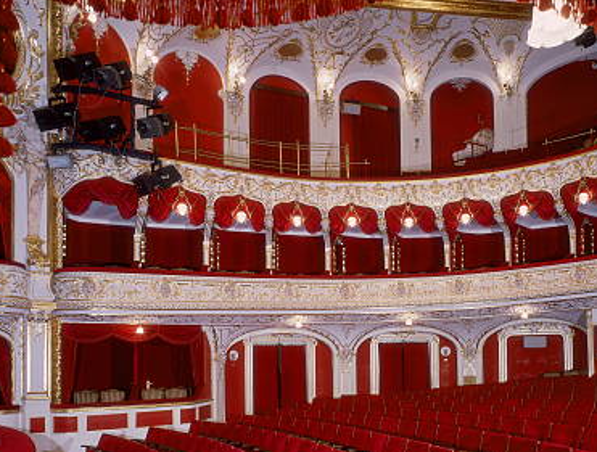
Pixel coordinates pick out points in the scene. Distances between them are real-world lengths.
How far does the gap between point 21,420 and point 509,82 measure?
1120 centimetres

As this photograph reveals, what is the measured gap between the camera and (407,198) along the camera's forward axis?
1272cm

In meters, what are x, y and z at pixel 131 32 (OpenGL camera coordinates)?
(-2.80, 3.26, -11.73)

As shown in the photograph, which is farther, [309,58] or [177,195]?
[309,58]

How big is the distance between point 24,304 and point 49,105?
2.69 metres

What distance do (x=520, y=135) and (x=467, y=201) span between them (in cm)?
276

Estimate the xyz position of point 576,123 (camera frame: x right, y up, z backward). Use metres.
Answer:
(5.62, 2.09, -12.97)

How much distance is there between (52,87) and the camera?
9345 millimetres

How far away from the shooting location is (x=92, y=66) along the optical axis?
7909 millimetres

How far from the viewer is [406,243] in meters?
13.8

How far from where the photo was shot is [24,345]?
30.4 ft

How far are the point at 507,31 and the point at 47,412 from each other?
1135 cm

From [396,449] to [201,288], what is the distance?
6725 millimetres

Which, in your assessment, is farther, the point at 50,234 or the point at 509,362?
the point at 509,362

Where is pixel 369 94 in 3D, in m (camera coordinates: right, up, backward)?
(1.60, 2.95, -14.85)

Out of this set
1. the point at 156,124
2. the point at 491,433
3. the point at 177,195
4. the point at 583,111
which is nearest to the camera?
the point at 491,433

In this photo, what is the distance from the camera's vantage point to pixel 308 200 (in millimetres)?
12510

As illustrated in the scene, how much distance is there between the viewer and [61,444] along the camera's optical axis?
9173 mm

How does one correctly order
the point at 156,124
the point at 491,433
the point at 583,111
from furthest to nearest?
the point at 583,111
the point at 156,124
the point at 491,433

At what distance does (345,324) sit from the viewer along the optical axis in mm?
12881

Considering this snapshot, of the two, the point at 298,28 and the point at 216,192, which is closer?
the point at 216,192

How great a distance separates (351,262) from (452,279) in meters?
2.39

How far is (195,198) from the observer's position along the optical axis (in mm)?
11232
